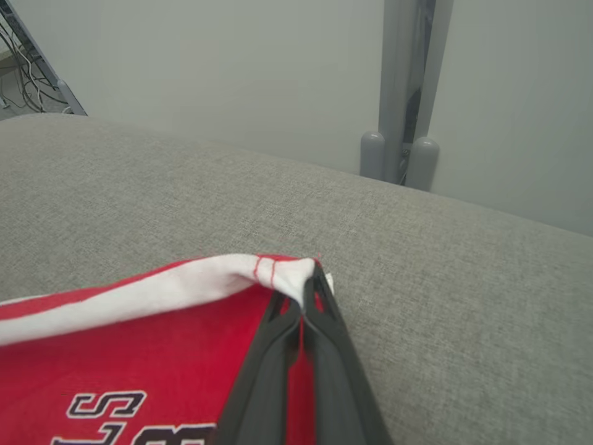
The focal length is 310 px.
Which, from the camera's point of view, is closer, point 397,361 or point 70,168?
point 397,361

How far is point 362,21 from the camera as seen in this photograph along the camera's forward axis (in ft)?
1.254

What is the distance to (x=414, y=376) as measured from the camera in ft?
0.364

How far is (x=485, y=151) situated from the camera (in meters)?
0.406

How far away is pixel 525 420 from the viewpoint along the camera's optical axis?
0.096m

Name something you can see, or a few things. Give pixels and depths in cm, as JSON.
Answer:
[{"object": "grey post", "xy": [397, 93], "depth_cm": 42.1}]

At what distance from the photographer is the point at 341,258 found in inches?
6.27

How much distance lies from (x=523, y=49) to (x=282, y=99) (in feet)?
1.092

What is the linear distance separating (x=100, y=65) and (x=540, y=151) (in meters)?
0.913

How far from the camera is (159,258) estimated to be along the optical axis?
172 mm

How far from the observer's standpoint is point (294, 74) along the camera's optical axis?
0.482m

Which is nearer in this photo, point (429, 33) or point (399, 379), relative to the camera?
point (399, 379)

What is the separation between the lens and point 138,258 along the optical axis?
0.173m

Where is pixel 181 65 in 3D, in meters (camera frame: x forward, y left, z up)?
(0.608, 0.221, 0.300)

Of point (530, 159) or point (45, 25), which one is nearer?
point (530, 159)

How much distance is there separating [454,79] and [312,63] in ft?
0.629

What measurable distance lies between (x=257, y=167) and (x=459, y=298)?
6.63 inches

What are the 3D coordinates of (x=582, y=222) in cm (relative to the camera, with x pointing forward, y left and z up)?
(38.2, -36.8, 0.1)
